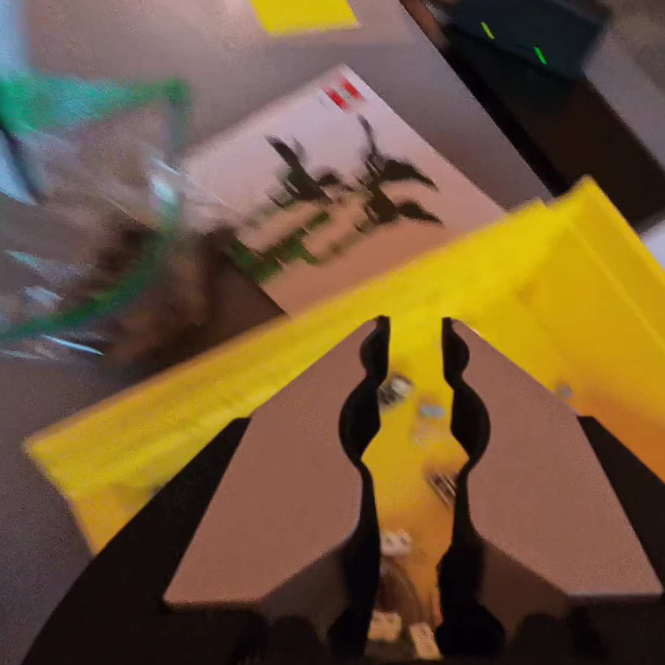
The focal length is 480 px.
Query: delta depth the spot at x=551, y=108 vs the bag at x=66, y=262? Measure in meters. A rough figure will do. Number only.
Result: 0.20
Query: How far is the spot at x=2, y=141 from where the picture was taken? Measure in meters. A rough figure will do. Number only.
Result: 0.19
Query: What is the direct line distance between the spot at x=345, y=146 and the bag at x=66, y=262? Measure in meters. A rough figure will do. Number only.
Result: 0.23
